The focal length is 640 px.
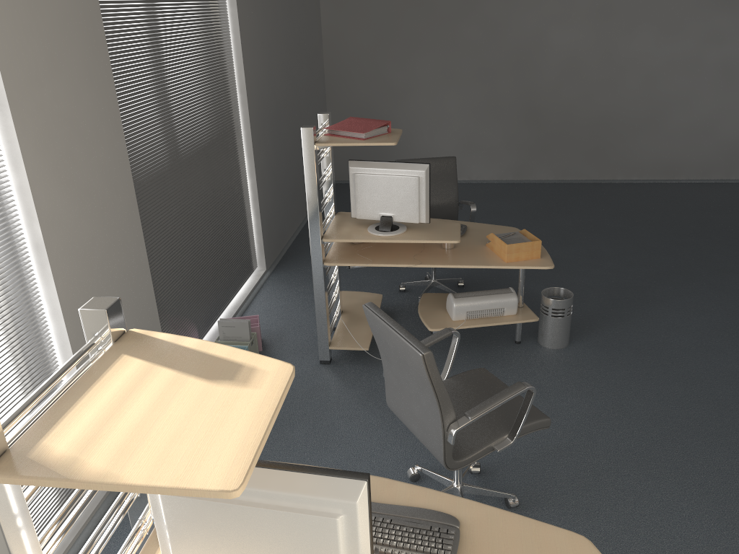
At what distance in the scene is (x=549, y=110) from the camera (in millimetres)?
7792

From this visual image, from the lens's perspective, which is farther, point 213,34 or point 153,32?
point 213,34

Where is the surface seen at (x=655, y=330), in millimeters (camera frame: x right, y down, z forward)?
(2021, 375, 4520)

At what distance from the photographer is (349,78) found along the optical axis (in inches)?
313

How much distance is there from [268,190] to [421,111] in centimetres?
304

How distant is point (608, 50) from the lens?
293 inches

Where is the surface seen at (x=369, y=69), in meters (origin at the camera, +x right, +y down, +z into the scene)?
(0.00, -2.55, 7.88)

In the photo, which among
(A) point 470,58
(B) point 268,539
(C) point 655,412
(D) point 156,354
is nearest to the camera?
(B) point 268,539

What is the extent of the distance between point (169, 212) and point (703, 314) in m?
3.82

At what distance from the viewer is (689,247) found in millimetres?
5934

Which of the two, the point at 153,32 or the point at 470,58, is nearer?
the point at 153,32

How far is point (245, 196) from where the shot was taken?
17.4 feet

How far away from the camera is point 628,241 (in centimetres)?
613

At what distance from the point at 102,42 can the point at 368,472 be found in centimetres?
247

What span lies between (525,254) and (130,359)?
9.29 ft

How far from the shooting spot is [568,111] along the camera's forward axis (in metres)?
7.76

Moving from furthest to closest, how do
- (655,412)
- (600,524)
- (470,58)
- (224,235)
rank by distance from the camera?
(470,58) → (224,235) → (655,412) → (600,524)

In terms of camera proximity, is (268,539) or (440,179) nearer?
(268,539)

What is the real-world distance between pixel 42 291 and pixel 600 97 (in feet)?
22.4

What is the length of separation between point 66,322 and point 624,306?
3.87 metres

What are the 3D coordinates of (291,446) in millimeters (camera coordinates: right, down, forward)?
(-427, 926, 3487)

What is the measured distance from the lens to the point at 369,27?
25.2 ft

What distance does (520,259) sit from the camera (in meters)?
3.87
